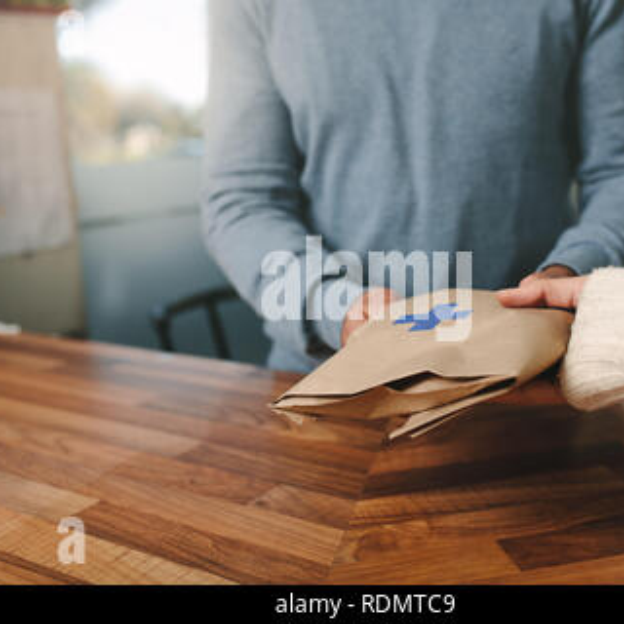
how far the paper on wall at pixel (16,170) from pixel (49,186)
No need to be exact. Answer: Roughly 0.1 m in a straight line.
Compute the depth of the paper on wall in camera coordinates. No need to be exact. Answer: It's roughly 2.1 m from the lens.
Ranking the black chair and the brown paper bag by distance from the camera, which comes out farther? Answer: The black chair, I'd say.
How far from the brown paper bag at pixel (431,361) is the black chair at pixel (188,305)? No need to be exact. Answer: Just about 1.1 m.
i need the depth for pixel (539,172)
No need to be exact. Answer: I'd estimate 1.4 m.
